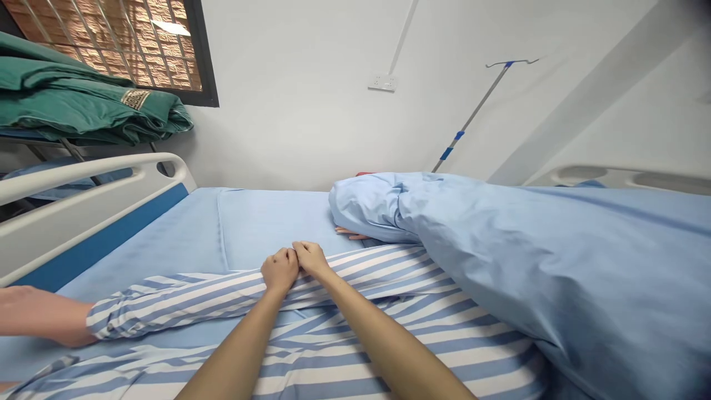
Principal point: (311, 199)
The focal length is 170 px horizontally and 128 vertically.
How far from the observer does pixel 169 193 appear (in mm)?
722

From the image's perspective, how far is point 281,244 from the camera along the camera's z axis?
56.5 cm

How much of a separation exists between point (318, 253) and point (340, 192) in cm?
31.3

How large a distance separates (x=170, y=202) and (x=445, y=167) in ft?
5.375

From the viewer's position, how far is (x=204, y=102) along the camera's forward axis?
1.040m

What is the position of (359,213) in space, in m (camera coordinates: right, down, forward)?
(0.147, 0.058, 0.524)

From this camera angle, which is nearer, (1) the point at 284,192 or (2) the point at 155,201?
(2) the point at 155,201

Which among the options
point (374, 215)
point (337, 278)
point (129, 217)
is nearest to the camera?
point (337, 278)

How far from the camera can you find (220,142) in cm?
115.3

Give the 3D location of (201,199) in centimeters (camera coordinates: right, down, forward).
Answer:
(-50.8, -0.2, 79.6)

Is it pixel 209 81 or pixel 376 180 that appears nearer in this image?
pixel 376 180

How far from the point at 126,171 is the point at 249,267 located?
57.0cm

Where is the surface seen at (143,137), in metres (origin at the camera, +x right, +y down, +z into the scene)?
(-0.939, -0.454, 0.961)

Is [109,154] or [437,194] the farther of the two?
[109,154]

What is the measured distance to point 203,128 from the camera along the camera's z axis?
3.701 feet

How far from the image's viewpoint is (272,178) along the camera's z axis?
1.233 m

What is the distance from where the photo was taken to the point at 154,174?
2.085ft

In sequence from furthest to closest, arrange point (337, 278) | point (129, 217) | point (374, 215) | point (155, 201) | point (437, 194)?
point (155, 201) → point (129, 217) → point (374, 215) → point (437, 194) → point (337, 278)

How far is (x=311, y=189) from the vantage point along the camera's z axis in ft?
4.094

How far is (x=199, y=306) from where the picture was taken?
1.089 feet

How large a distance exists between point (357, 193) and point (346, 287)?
13.46 inches

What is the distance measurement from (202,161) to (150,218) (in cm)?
80.8

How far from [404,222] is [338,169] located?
0.842 meters
